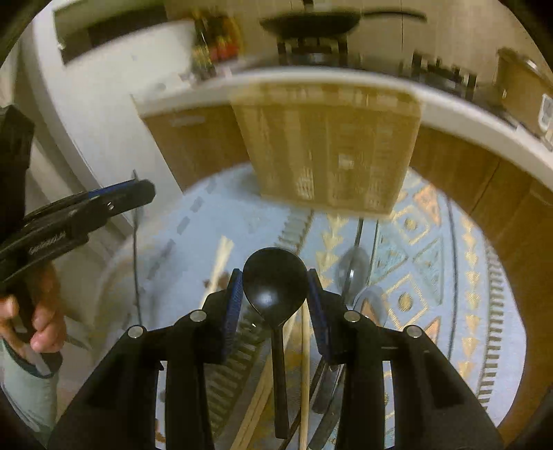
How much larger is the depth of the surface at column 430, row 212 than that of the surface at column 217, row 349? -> ~6.5 in
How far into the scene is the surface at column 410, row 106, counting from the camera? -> ~4.9 in
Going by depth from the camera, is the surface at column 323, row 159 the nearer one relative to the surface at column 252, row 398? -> no
